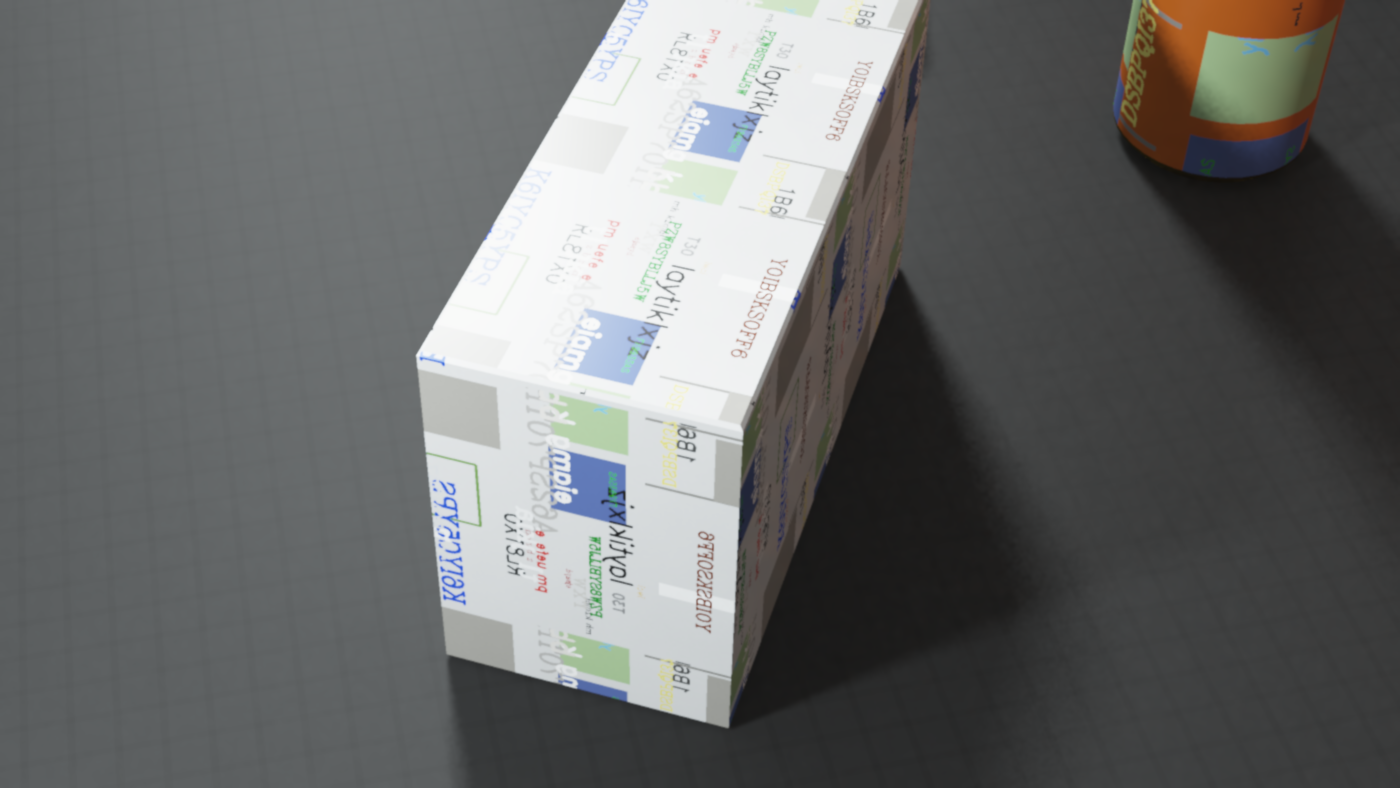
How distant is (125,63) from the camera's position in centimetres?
60.8

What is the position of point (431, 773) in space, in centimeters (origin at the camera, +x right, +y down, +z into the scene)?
(-5.5, 7.7, 43.8)

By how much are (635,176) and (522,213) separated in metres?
0.025

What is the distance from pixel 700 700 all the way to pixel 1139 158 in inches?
8.92

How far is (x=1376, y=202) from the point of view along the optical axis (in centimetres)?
57.5

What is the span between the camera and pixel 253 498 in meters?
0.491

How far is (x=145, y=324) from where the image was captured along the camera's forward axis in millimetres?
531

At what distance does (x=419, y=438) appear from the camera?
1.658ft

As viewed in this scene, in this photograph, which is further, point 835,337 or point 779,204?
point 835,337

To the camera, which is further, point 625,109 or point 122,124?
point 122,124

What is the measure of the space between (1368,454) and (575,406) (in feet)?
0.703

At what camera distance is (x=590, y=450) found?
1.313 feet

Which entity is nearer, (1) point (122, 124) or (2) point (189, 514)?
(2) point (189, 514)

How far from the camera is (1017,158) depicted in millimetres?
585

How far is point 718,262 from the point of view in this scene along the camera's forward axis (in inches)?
16.38

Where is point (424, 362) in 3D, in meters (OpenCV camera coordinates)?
(-0.051, -0.006, 0.398)

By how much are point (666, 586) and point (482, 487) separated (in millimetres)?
41
